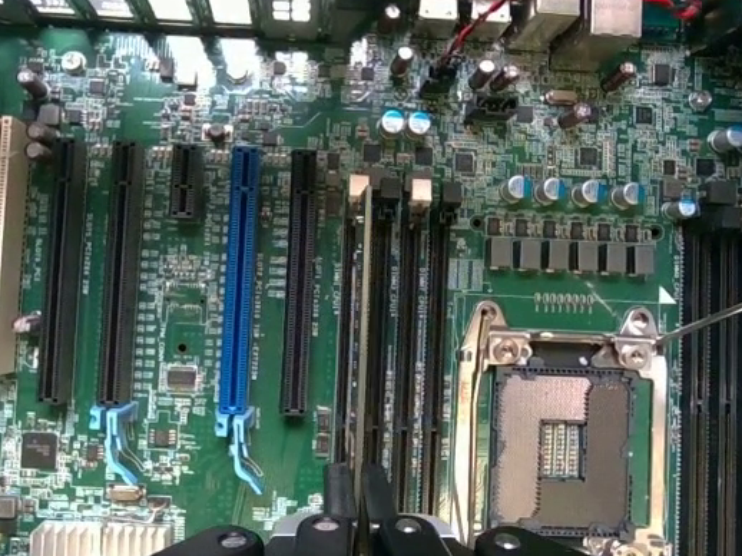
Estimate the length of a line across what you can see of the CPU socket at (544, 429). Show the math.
Physical size ≈ 7.8 cm
Edges: (455, 426), (667, 434)
Size in the image = √((667 − 455)² + (434 − 426)²) = 212 px
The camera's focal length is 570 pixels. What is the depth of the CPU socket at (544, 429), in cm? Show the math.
Distance = focal length × physical size / size in the image = 570 × 7.8 / 212 = 21.0 cm
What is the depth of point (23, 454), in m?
0.194
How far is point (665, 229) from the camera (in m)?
0.206
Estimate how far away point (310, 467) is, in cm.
19.8
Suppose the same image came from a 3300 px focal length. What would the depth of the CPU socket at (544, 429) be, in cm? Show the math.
Distance = focal length × physical size / size in the image = 3300 × 7.8 / 212 = 121.4 cm
